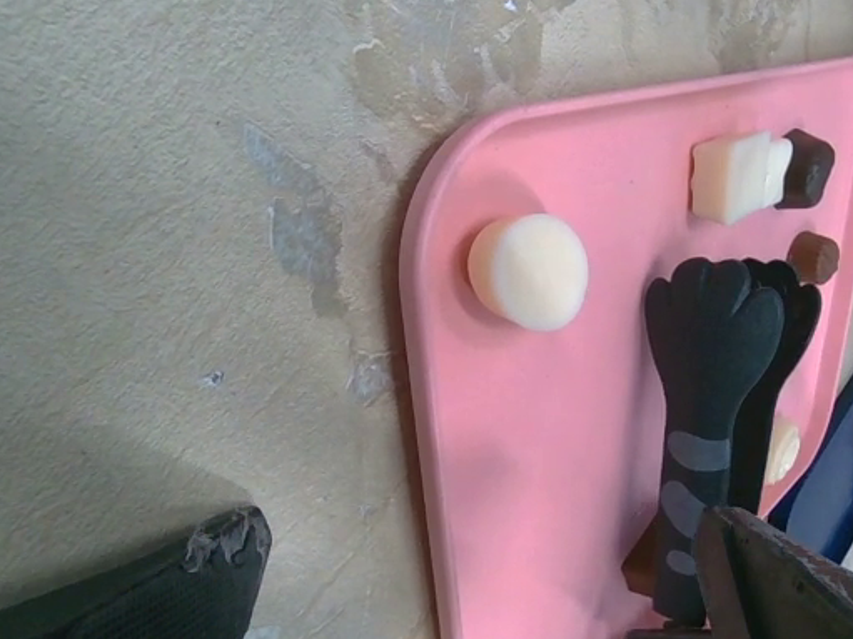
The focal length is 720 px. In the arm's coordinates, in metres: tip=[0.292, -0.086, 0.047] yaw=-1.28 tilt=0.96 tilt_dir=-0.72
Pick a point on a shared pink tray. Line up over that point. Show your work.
Shared pink tray: pixel (538, 404)
Spot straight below the gripper: (371, 468)
Error right in the picture ≈ 0.060 m
Error up in the picture ≈ -0.001 m
Picture right, in the arm's axes = (cos(yaw), sin(yaw)) = (cos(-1.28), sin(-1.28)) = (0.287, -0.958)
Picture up, in the arm's axes = (-sin(yaw), cos(yaw)) = (0.958, 0.287)
Move = error right * picture right + error up * picture up = 0.060 * (0.287, -0.958) + (-0.001) * (0.958, 0.287) = (0.016, -0.058) m
New position = tip + move = (0.292, -0.086) + (0.016, -0.058) = (0.308, -0.144) m
Distance to move = sqrt(0.016^2 + (-0.058)^2) = 0.060 m
Lined up to begin with (within 0.02 m)? 0.060 >= 0.02, so no
